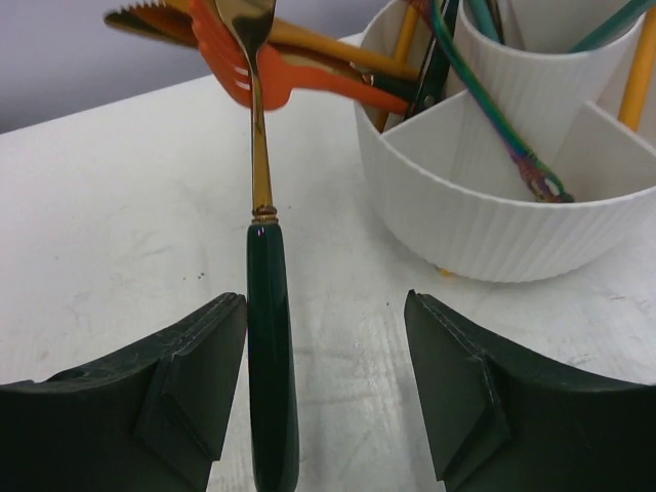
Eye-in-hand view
Operator: Which half, bottom or top, does the orange spoon at [221, 53] occupy after the frame is given a three-quarter turn anticlockwise?
Robot: top
Operator: To move the orange spoon at [221, 53] toward the middle of the image, do I slide it left or right?
Robot: right
Operator: When handing tools across in bottom-to-top image order, which of the green-handled fork at [247, 17] or the green handle at [274, 417] passes over last?
Robot: the green-handled fork
